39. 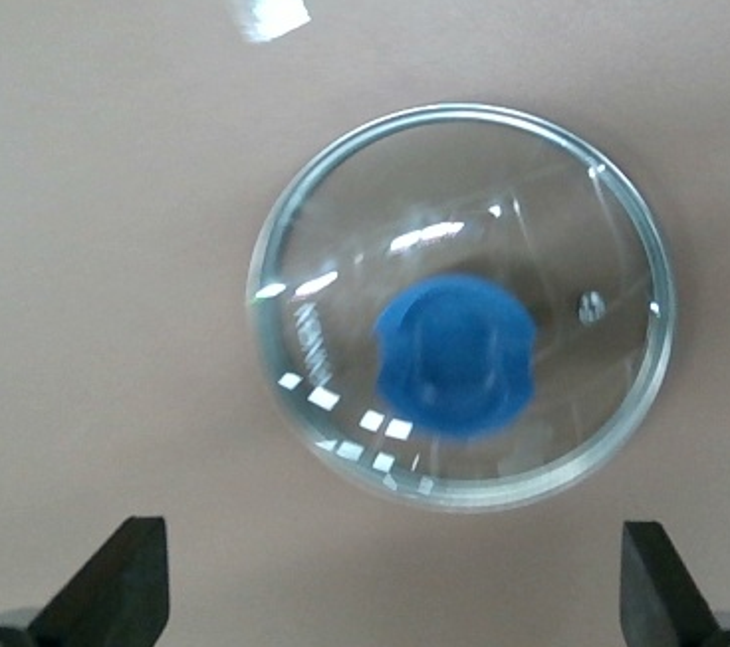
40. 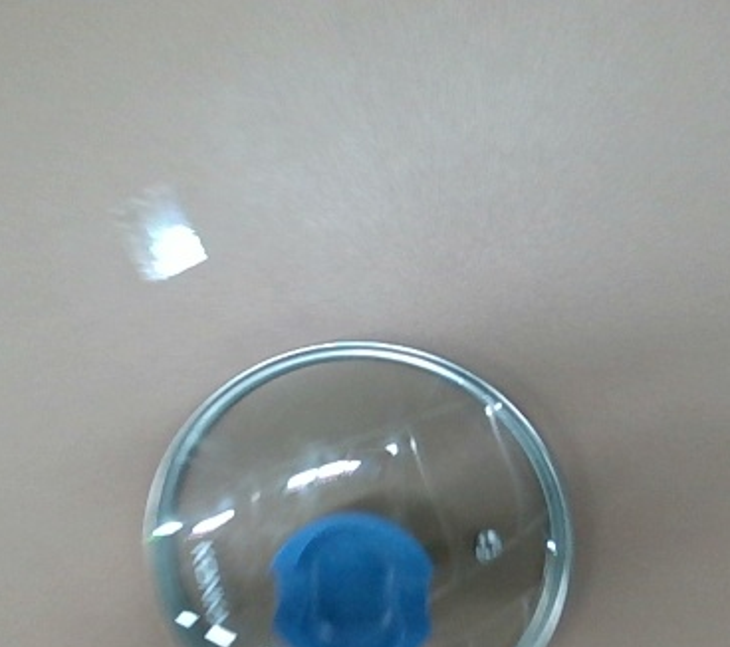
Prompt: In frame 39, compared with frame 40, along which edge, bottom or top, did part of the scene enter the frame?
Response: bottom

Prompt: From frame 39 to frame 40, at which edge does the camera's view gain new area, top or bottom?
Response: top

